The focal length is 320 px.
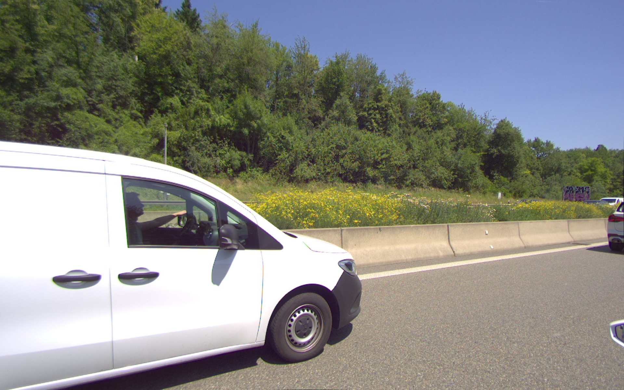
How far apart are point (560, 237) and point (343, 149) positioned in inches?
1155

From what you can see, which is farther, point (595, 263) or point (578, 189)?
point (578, 189)

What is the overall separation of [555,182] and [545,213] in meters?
81.6

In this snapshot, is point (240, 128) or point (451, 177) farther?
point (451, 177)

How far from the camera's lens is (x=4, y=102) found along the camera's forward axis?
24.6 metres

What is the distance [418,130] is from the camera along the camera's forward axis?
166 feet

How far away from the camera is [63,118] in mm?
26841

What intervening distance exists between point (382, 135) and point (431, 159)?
803cm

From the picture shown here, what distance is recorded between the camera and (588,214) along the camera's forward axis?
1450cm

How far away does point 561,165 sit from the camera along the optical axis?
259 ft

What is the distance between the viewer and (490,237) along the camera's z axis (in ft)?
31.5

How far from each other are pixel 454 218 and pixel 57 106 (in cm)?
3187

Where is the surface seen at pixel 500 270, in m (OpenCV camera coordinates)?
(3.93, 1.48, 6.77)

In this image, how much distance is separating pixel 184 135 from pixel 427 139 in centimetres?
3736

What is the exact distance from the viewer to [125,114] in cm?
3213

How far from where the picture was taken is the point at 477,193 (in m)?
50.3

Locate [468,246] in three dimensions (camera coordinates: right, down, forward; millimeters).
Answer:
(4281, 1318, 8873)

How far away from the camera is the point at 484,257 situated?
8.11m

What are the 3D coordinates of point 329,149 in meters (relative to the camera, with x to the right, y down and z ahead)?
(1.73, -5.38, 37.54)

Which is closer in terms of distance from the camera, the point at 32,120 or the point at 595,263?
the point at 595,263

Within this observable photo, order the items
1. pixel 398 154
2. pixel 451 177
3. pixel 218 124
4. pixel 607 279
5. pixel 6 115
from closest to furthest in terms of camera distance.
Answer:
pixel 607 279 → pixel 6 115 → pixel 218 124 → pixel 398 154 → pixel 451 177

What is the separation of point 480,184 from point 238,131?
41112 millimetres

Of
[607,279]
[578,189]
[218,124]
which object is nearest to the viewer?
[607,279]
